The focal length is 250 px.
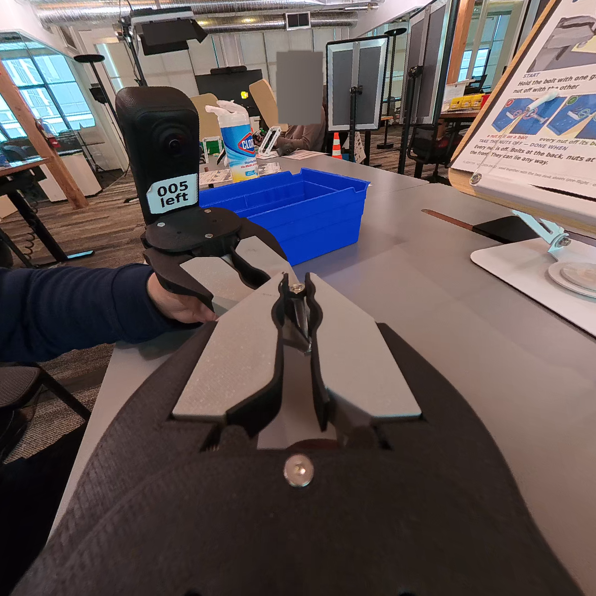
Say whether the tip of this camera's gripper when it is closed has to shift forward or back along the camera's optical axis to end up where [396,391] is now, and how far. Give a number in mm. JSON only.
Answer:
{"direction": "back", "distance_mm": 83}

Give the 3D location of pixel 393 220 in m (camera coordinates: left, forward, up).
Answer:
(-0.199, 0.520, 0.160)

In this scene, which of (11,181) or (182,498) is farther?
(11,181)

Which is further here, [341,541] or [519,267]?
[519,267]

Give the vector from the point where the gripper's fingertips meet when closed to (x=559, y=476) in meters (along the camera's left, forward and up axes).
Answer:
(-0.169, 0.008, -0.129)

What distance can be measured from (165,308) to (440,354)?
28.5 centimetres

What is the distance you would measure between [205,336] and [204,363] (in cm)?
1.3

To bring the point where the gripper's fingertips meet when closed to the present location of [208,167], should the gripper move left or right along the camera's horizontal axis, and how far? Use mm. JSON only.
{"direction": "left", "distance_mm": 499}

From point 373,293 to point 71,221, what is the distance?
15.733 ft

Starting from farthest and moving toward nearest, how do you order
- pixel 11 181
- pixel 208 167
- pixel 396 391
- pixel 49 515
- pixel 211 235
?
pixel 11 181
pixel 208 167
pixel 49 515
pixel 211 235
pixel 396 391

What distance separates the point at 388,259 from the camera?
0.399m

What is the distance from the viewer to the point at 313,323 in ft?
0.363

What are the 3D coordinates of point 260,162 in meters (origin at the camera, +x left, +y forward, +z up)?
(0.195, 1.316, 0.713)

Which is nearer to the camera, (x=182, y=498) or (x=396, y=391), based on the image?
(x=182, y=498)

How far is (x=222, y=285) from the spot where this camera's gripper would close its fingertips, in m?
0.049

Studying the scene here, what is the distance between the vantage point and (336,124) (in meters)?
1.222

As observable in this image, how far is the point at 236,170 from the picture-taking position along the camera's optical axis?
71.8cm

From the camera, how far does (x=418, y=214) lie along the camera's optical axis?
532 mm

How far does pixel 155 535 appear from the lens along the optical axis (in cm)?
4.1

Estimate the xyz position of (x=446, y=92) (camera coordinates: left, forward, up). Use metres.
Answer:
(-1.529, 2.568, 2.115)

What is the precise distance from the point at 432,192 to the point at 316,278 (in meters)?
0.665

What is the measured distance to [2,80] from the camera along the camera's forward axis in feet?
10.527

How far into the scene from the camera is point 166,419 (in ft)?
0.205

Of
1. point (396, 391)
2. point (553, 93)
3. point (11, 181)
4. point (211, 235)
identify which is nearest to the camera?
point (396, 391)

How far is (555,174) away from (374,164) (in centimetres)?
493.2

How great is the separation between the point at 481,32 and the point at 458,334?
26.082 ft

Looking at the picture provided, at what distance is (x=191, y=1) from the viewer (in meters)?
4.431
